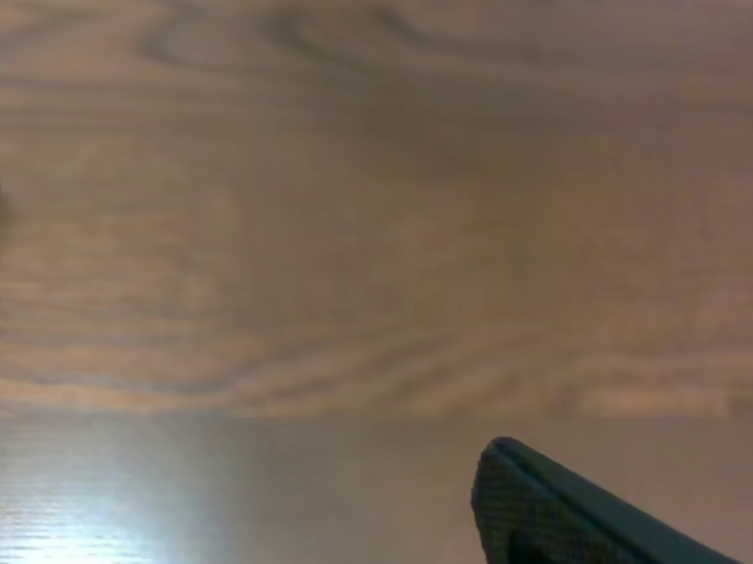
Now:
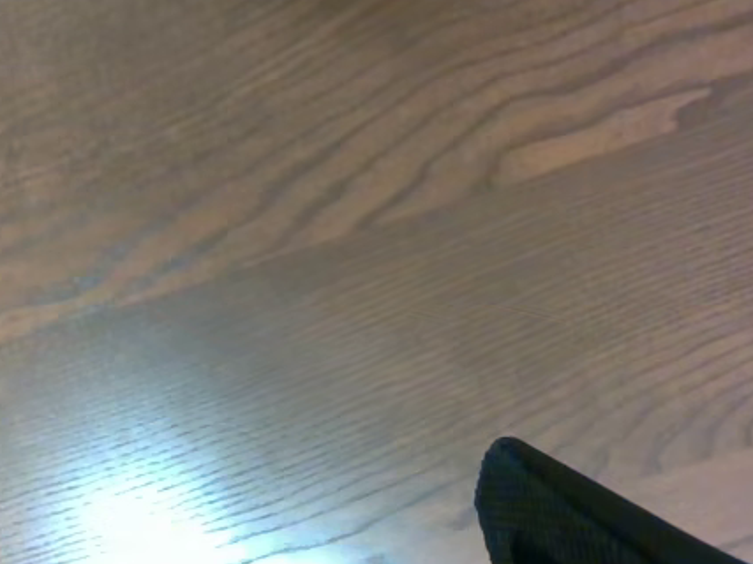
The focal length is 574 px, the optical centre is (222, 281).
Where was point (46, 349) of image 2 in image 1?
[157, 432]
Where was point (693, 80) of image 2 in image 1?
[749, 378]
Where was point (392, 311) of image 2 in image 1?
[459, 491]
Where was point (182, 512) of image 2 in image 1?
out of view
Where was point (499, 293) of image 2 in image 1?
hidden
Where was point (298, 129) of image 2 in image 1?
[421, 317]
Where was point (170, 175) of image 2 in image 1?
[306, 320]
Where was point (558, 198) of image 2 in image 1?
[619, 439]
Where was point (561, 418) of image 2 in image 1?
out of view
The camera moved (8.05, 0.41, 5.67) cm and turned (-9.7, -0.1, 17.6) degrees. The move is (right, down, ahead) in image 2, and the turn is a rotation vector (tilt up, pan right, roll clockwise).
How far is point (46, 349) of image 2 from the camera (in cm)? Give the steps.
In image 1: (157, 432)
Lens distortion: small
With the camera's turn undone = (157, 432) rotated by (9.7, 0.1, -17.6) degrees = (193, 345)
Shift in x = 193 - 46 = 147 px
Pixels from centre = 193 - 222 = -29 px
Depth = (focal length × move right - pixels from centre × move ahead) / shift = (574 × 8.05 - (-29) × 5.67) / 147 = (4620.7 - (-164.43)) / 147 = 4785.13 / 147 = 32.6 cm
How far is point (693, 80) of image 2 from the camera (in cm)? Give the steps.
In image 1: (749, 378)
Lens distortion: small
With the camera's turn undone = (749, 378) rotated by (9.7, 0.1, -17.6) degrees = (746, 116)
Shift in x = 746 - 693 = 53 px
Pixels from centre = 746 - 222 = 524 px
Depth = (focal length × move right - pixels from centre × move ahead) / shift = (574 × 8.05 - 524 × 5.67) / 53 = (4620.7 - 2971.08) / 53 = 1649.62 / 53 = 31.1 cm
